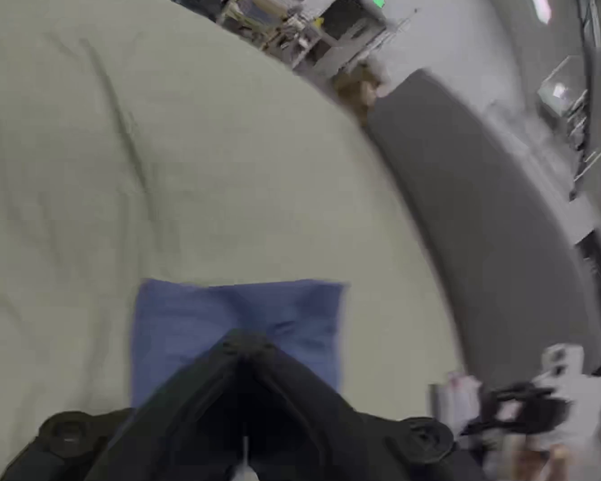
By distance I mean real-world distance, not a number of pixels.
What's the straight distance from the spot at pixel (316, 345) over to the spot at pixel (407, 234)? 557 millimetres.
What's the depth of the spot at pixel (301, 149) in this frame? 547 millimetres.
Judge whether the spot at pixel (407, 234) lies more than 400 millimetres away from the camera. Yes.
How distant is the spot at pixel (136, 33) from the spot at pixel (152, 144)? 391 millimetres.
